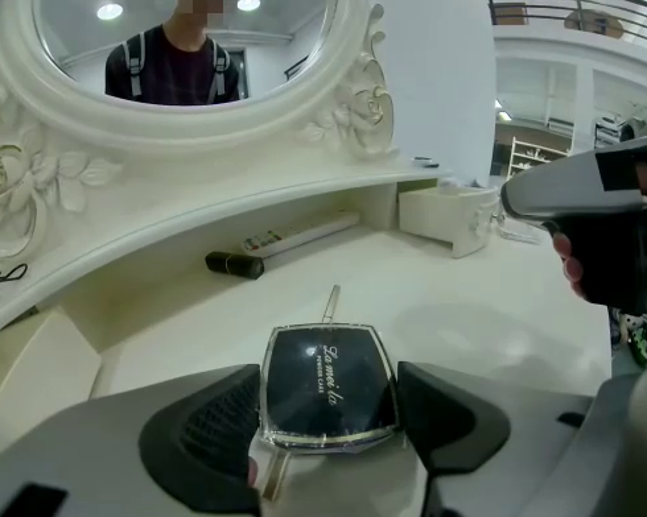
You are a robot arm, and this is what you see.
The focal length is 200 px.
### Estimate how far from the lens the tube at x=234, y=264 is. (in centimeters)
roughly 21.5 cm

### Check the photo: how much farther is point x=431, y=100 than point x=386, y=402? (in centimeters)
roughly 40.9 cm

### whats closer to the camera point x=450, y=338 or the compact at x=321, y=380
the compact at x=321, y=380

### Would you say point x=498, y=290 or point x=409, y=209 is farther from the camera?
point x=409, y=209

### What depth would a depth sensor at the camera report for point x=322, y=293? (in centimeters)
roughly 18.6 cm

